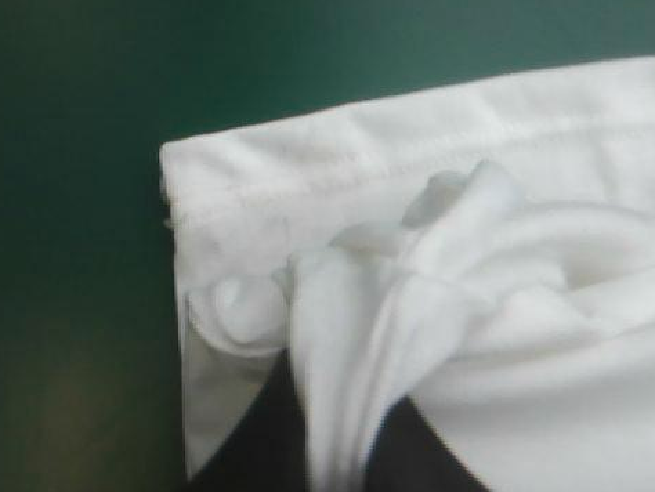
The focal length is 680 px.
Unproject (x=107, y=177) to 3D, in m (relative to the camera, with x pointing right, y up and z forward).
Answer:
(-0.063, 0.020, 0.196)

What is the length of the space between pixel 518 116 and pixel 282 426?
128 mm

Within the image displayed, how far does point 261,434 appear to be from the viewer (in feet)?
0.290

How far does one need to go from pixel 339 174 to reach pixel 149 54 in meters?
0.068

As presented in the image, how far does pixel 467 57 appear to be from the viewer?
0.195 meters

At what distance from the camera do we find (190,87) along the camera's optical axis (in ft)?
0.648

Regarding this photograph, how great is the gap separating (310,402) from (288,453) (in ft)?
0.044

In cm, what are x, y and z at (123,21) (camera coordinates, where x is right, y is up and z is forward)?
(-6.0, 6.6, 20.0)

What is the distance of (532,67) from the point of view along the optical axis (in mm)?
194

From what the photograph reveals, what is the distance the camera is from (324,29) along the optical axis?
0.198 meters

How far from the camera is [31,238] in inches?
7.70

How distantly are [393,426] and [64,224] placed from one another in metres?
0.138

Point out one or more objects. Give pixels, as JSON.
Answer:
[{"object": "T-shirt", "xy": [447, 267]}]

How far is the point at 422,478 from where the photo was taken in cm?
7.9

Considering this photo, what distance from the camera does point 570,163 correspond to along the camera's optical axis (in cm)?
18.2

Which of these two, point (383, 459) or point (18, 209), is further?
point (18, 209)
